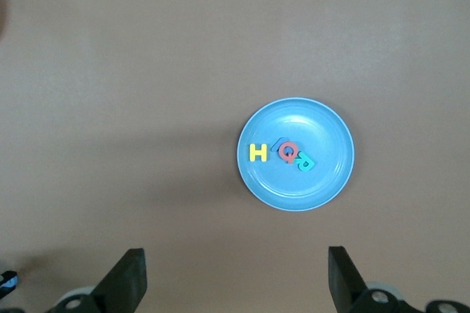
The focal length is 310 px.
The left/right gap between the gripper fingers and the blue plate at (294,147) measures 3.0 inches right.
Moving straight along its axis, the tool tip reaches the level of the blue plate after 14.6 inches.
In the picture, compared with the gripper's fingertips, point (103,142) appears higher.
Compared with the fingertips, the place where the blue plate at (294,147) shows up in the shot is higher.
